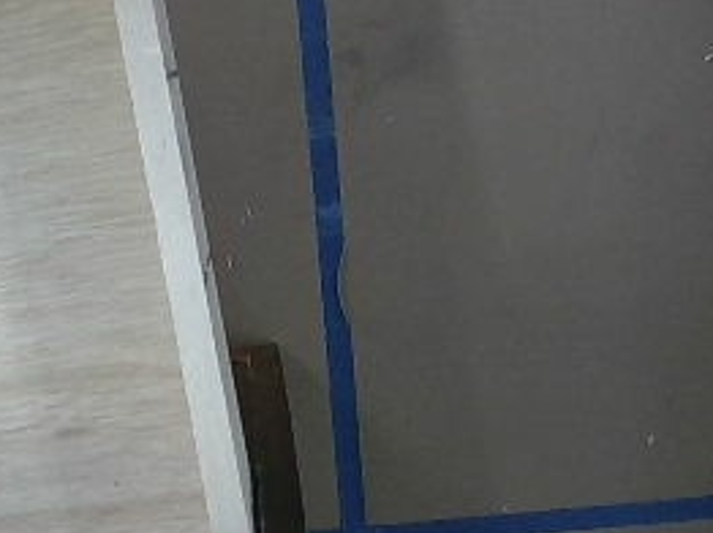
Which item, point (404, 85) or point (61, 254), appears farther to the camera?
point (404, 85)

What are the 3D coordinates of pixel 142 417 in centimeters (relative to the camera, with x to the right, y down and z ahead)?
(-6.1, 4.3, 35.7)

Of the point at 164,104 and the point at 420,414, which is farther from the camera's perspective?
the point at 420,414

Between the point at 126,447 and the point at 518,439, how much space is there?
7.63 inches

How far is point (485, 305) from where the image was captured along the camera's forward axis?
1.598 feet

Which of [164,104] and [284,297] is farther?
[284,297]

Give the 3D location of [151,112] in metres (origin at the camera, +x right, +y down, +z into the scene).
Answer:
(-0.050, -0.037, 0.303)

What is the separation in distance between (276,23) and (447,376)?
0.150 meters

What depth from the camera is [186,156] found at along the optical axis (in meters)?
0.319

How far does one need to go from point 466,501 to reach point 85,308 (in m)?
0.214

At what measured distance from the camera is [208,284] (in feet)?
1.035

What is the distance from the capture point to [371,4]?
1.481ft

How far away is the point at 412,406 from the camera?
19.51 inches

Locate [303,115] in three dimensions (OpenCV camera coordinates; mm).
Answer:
(-19, -55, 460)

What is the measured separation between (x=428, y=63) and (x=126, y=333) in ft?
0.549

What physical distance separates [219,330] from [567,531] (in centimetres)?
24.1

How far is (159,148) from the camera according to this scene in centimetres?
30.6

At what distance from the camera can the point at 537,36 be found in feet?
1.511

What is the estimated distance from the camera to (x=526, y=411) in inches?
19.71

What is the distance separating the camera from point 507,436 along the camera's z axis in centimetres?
50.3

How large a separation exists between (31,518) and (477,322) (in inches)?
7.75
